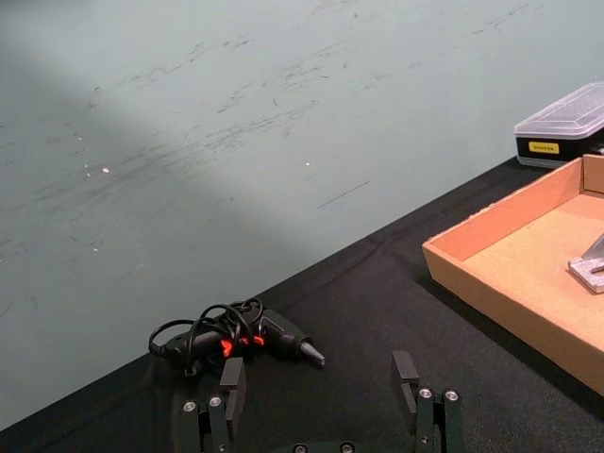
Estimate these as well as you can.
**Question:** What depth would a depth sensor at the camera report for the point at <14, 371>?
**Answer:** It's 65.1 cm away.

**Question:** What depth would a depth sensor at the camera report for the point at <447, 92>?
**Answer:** It's 74.6 cm away.

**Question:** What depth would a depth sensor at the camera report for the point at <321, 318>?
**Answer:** It's 35.9 cm away.

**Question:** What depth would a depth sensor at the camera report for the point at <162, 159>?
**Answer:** It's 62.4 cm away.

